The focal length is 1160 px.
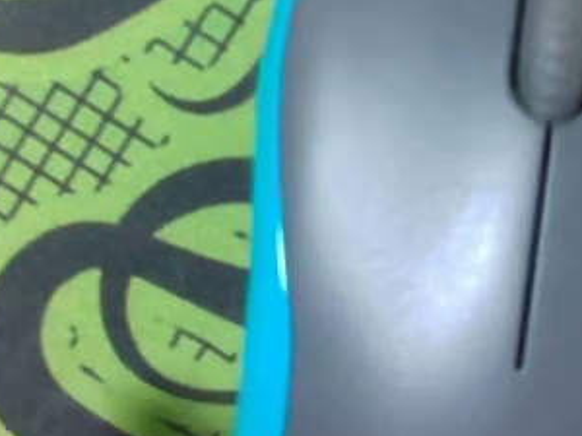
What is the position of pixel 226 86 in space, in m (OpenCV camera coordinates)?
(-0.008, -0.016, 0.140)

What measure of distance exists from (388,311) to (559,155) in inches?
0.84

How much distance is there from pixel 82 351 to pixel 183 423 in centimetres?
1.5

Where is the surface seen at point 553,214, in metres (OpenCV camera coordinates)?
(0.024, 0.000, 0.106)

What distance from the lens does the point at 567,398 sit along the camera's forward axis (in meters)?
0.11

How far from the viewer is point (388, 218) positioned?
0.358 feet

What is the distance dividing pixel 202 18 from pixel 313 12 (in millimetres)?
26

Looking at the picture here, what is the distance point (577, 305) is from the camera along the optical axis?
10.5 centimetres

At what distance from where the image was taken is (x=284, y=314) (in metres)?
0.11

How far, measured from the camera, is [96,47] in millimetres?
142

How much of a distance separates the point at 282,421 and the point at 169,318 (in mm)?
35

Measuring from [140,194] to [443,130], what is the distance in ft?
0.16

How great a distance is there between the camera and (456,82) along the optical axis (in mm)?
109

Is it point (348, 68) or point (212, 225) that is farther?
point (212, 225)

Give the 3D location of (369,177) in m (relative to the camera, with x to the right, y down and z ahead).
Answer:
(0.007, -0.004, 0.110)

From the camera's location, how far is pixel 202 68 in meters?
0.14

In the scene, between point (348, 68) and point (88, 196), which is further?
point (88, 196)

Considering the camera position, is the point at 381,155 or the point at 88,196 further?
the point at 88,196

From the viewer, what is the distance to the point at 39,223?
14.7 centimetres

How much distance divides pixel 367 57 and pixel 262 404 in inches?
1.41

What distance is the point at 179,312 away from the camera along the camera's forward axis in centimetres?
14.6
